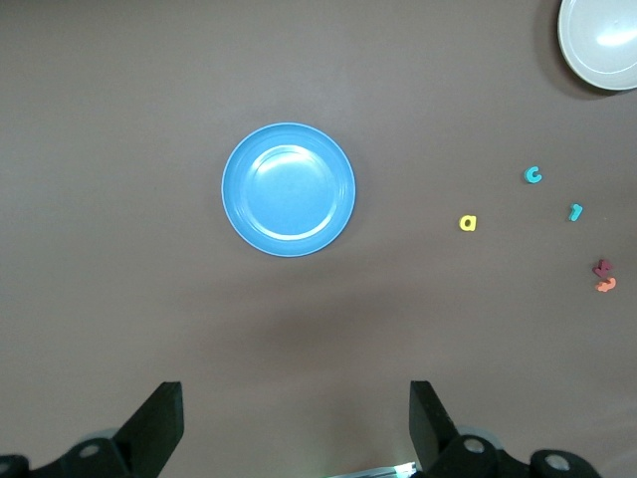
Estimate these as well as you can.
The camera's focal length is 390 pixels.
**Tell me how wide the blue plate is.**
19.6 cm

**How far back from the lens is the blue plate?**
59.0 cm

